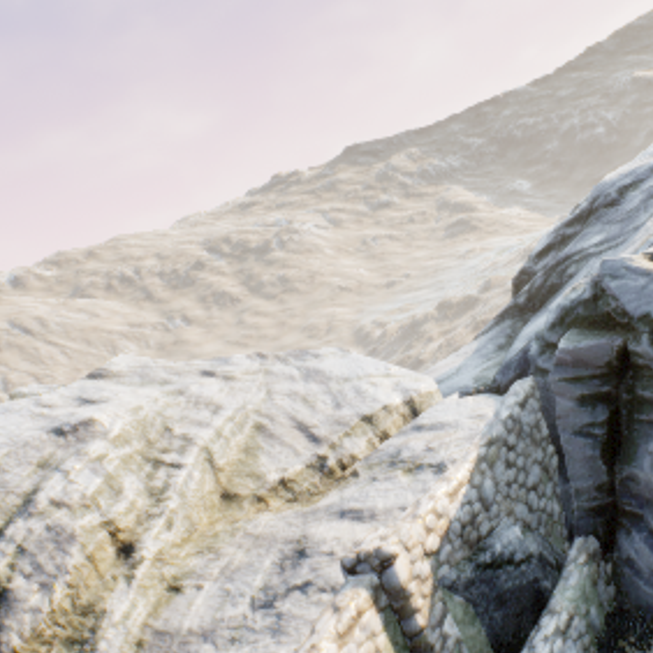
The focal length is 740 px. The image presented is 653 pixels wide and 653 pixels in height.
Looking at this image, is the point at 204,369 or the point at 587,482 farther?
the point at 204,369

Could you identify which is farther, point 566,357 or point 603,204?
point 603,204

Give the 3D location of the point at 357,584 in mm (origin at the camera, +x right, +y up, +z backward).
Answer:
(437, -2752, -8514)

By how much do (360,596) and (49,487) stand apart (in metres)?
7.54

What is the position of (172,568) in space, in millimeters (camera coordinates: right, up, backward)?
(-2214, -3695, -12892)

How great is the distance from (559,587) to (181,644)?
518 cm

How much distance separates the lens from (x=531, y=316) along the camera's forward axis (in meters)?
20.7

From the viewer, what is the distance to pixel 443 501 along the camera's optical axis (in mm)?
10085

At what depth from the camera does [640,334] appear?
33.1 ft

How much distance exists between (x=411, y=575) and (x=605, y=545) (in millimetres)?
4359

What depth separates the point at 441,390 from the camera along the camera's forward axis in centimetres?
1837

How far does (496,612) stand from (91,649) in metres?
5.45

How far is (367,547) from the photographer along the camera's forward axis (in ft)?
28.7

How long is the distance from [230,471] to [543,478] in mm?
6449

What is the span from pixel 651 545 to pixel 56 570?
8.71 metres

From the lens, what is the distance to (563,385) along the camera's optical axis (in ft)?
36.4

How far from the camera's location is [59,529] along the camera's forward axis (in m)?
13.2

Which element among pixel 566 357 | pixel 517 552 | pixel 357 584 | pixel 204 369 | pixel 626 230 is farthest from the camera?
pixel 204 369

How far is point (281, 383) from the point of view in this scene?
64.6 feet

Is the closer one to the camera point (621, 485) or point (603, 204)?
point (621, 485)

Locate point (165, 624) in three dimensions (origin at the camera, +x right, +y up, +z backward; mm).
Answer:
(-2074, -4093, -11689)

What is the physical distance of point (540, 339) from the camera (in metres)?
13.6

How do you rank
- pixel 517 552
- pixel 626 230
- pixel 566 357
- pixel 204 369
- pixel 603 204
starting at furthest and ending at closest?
1. pixel 204 369
2. pixel 603 204
3. pixel 626 230
4. pixel 566 357
5. pixel 517 552
